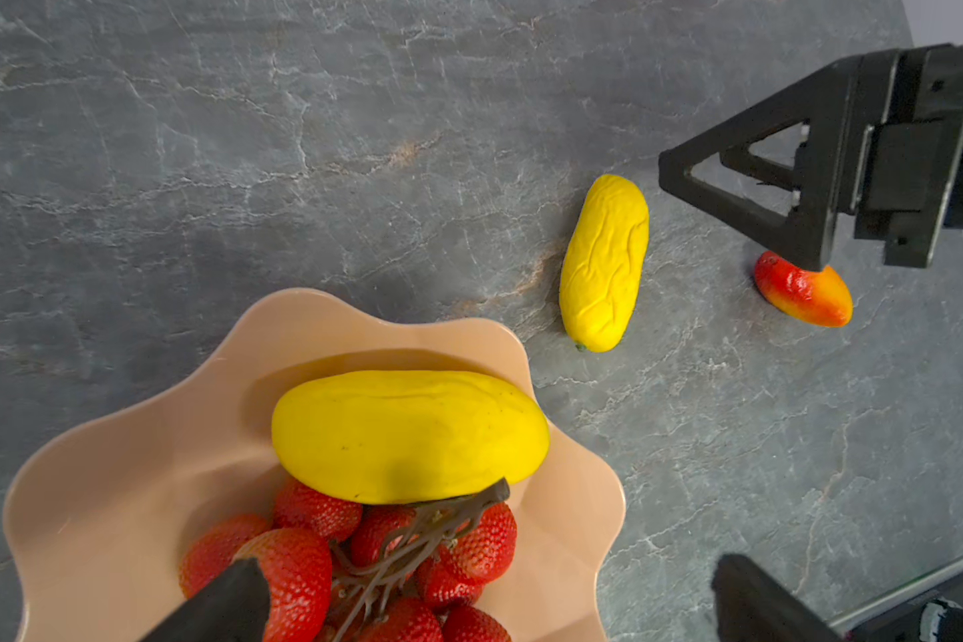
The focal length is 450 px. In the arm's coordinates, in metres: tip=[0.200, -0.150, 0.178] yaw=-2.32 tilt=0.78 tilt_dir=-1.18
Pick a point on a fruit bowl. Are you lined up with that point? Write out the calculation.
Fruit bowl: pixel (127, 488)
Where the gripper would land if lowered vertically: (365, 508)
Gap right in the image ≈ -0.093 m
Gap up in the image ≈ 0.012 m
Image right, in the arm's axes = (cos(yaw), sin(yaw)) = (cos(-2.32), sin(-2.32)) = (-0.681, -0.732)
Image up, in the arm's axes = (-sin(yaw), cos(yaw)) = (0.732, -0.681)
Move = gap right × image right + gap up × image up = -0.093 × (-0.681, -0.732) + 0.012 × (0.732, -0.681) = (0.072, 0.060) m
New position = tip + move = (0.200, -0.150) + (0.072, 0.060) = (0.272, -0.090) m
Length of the move = √(0.072² + 0.060²) = 0.094 m
Lined up (within 0.02 m)? 0.094 ≥ 0.02, so no
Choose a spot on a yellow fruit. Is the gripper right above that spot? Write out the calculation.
Yellow fruit: pixel (380, 437)
Where the gripper would land if lowered vertically: (365, 508)
Gap right in the image ≈ -0.002 m
Gap up in the image ≈ 0.029 m
Image right, in the arm's axes = (cos(yaw), sin(yaw)) = (cos(-2.32), sin(-2.32)) = (-0.681, -0.732)
Image up, in the arm's axes = (-sin(yaw), cos(yaw)) = (0.732, -0.681)
Move = gap right × image right + gap up × image up = -0.002 × (-0.681, -0.732) + 0.029 × (0.732, -0.681) = (0.023, -0.018) m
New position = tip + move = (0.200, -0.150) + (0.023, -0.018) = (0.223, -0.168) m
Length of the move = √(0.023² + (-0.018)²) = 0.029 m
Lined up (within 0.02 m)? 0.029 ≥ 0.02, so no
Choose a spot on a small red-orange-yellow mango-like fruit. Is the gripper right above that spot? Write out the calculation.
Small red-orange-yellow mango-like fruit: pixel (813, 295)
Where the gripper would land if lowered vertically: (365, 508)
Gap right in the image ≈ 0.332 m
Gap up in the image ≈ 0.131 m
Image right, in the arm's axes = (cos(yaw), sin(yaw)) = (cos(-2.32), sin(-2.32)) = (-0.681, -0.732)
Image up, in the arm's axes = (-sin(yaw), cos(yaw)) = (0.732, -0.681)
Move = gap right × image right + gap up × image up = 0.332 × (-0.681, -0.732) + 0.131 × (0.732, -0.681) = (-0.130, -0.332) m
New position = tip + move = (0.200, -0.150) + (-0.130, -0.332) = (0.070, -0.482) m
Length of the move = √((-0.130)² + (-0.332)²) = 0.357 m
Lined up (within 0.02 m)? 0.357 ≥ 0.02, so no
